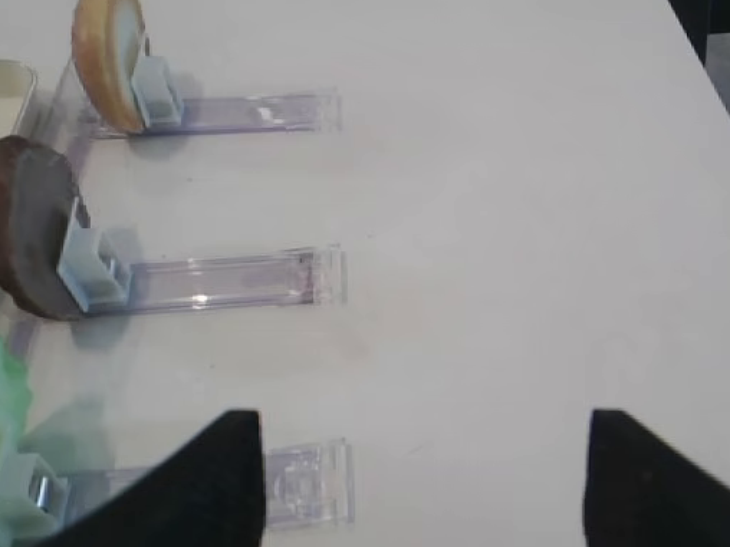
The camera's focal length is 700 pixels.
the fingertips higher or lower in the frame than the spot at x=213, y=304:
lower
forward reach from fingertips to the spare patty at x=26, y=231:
8 inches
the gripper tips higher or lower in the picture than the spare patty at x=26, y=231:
lower
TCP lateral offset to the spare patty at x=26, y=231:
left 7 inches
